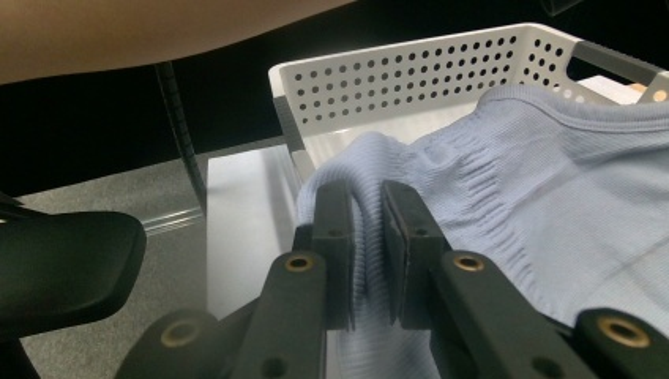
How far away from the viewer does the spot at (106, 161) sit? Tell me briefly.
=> The depth is 134.8 centimeters.
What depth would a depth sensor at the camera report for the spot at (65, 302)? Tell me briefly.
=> The depth is 20.6 centimeters.
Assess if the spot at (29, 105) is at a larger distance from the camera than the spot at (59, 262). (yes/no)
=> Yes.
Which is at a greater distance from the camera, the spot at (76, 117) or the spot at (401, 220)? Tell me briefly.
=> The spot at (76, 117) is deeper.
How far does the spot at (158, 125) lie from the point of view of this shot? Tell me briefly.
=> Roughly 131.6 centimeters from the viewpoint.
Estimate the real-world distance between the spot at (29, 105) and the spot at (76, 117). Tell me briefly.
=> approx 12.9 centimeters
